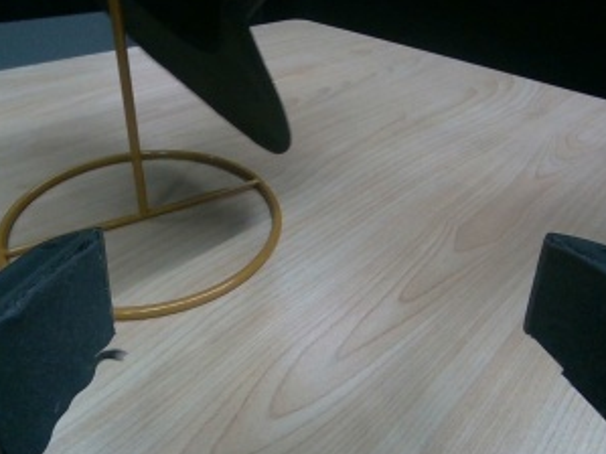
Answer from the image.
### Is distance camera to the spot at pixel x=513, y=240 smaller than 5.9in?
no

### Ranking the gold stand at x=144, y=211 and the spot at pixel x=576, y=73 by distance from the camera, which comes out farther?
the spot at pixel x=576, y=73

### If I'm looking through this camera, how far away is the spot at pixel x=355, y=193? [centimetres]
around 30.0cm

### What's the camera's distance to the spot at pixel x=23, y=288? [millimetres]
around 64mm

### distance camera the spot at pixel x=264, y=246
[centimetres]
around 24.2cm

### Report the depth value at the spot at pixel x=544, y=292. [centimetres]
around 8.9cm

